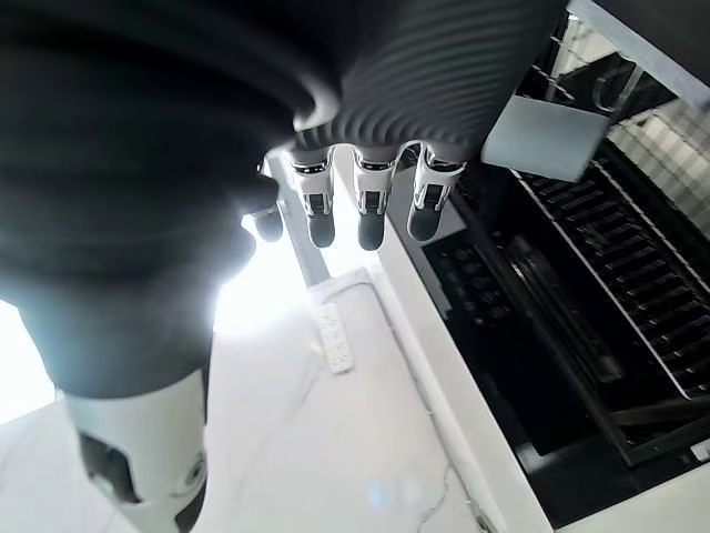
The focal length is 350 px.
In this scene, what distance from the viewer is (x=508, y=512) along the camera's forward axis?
1.266 feet

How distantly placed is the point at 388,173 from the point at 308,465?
0.874 metres

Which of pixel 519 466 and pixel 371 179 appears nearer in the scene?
pixel 371 179

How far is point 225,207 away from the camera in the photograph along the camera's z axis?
0.060 metres

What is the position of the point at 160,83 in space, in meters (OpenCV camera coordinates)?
(-0.023, -0.026, 0.045)

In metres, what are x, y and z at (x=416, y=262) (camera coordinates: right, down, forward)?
(0.121, -0.035, 0.544)

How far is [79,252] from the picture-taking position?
4.8 cm

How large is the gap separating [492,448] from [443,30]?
1.477ft

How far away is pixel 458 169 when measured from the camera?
145mm

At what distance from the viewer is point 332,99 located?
0.073 metres

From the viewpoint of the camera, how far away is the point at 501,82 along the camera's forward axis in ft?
0.268

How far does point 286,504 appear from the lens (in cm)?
84.6

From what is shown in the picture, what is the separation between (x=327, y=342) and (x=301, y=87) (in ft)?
3.062

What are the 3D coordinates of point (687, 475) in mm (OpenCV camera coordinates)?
(402, 220, 394)

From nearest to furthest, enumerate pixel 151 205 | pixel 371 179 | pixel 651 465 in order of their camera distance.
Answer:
pixel 151 205, pixel 371 179, pixel 651 465

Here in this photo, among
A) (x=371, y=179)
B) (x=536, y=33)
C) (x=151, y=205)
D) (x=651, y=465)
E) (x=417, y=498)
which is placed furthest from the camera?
(x=417, y=498)

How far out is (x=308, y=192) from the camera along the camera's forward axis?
17.2cm

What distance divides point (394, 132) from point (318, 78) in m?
0.033

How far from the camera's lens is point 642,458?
0.410 metres

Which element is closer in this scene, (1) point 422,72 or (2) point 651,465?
(1) point 422,72

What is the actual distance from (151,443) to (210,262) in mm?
35

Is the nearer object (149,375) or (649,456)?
(149,375)

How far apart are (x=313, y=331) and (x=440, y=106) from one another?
3.057ft
